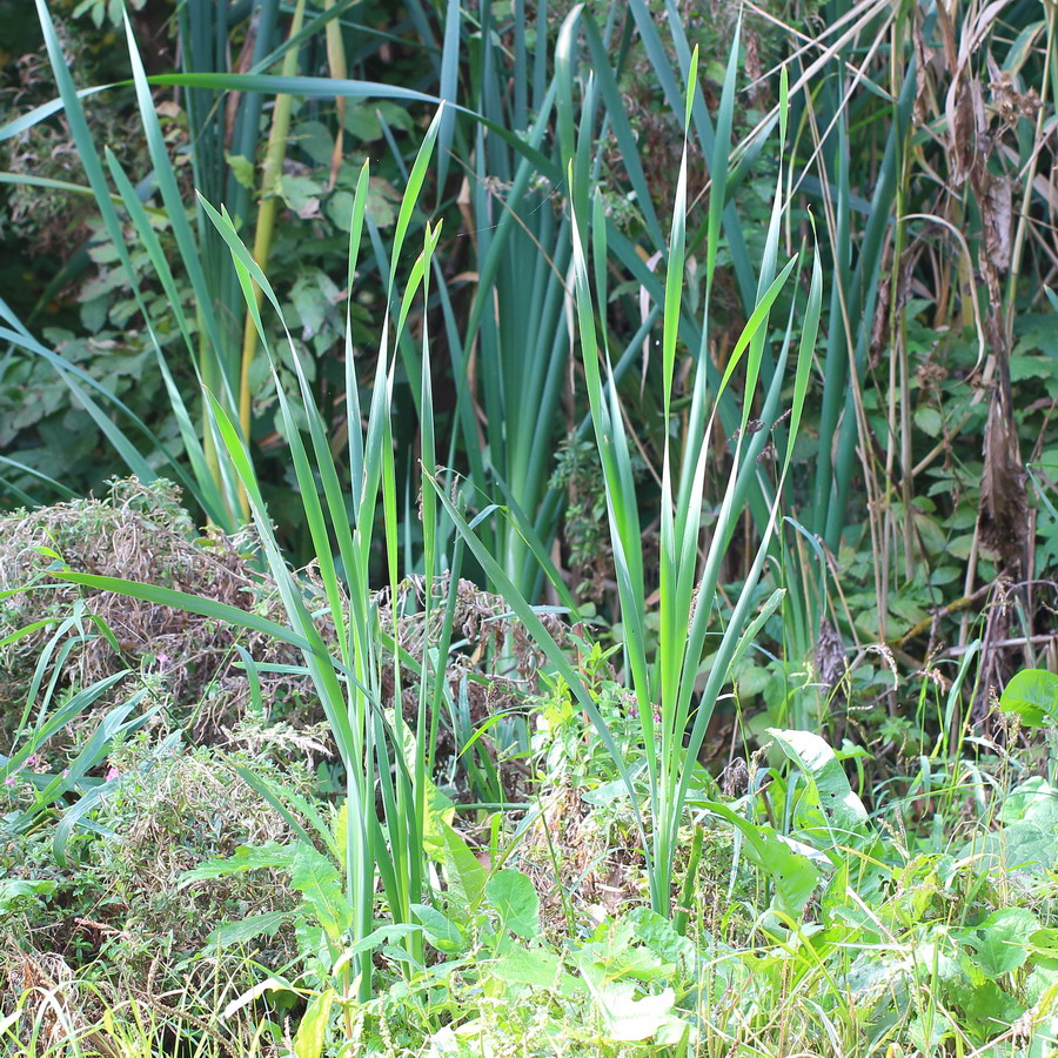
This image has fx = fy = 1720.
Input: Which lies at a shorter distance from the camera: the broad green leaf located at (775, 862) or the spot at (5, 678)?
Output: broad green leaf located at (775, 862)
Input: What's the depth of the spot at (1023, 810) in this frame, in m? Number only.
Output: 2.99
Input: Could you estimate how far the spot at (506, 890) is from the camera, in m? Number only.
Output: 2.65
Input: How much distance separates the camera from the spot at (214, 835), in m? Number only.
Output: 2.91
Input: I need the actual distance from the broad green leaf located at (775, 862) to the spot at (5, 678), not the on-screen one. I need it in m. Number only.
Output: 1.61
